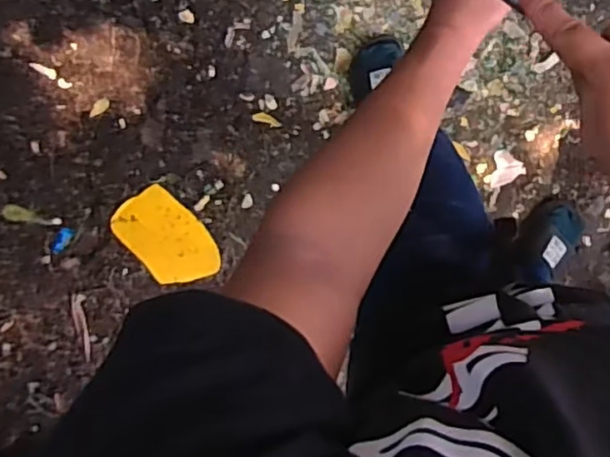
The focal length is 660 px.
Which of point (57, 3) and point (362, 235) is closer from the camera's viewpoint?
point (362, 235)

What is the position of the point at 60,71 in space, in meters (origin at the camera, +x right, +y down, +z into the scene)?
(-0.467, -0.312, 1.327)

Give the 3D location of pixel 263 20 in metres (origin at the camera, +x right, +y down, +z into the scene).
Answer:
(-0.075, -0.407, 1.263)

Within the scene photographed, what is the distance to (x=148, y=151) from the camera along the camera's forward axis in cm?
133.2

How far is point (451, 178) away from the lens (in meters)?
0.69

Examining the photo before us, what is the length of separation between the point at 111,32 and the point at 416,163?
3.336ft

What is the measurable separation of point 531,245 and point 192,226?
2.219 feet

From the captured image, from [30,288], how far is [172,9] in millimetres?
628

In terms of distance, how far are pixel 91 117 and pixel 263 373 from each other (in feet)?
3.73

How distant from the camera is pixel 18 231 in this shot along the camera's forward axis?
4.627ft

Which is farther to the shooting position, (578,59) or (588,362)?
(588,362)

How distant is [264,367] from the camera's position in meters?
0.31

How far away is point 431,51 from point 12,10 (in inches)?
44.71

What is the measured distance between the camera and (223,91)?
1299 millimetres

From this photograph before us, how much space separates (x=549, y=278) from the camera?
1.25 meters

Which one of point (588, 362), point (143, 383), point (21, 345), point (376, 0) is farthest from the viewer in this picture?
point (21, 345)

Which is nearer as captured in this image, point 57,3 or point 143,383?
point 143,383

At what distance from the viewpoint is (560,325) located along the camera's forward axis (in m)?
0.43

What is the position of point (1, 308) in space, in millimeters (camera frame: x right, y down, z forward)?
(-592, 151, 1417)

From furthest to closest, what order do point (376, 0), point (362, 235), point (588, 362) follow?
point (376, 0) > point (362, 235) > point (588, 362)

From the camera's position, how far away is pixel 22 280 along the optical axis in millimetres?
1423

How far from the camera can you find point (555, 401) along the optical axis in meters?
0.30

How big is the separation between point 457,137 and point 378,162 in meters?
0.84
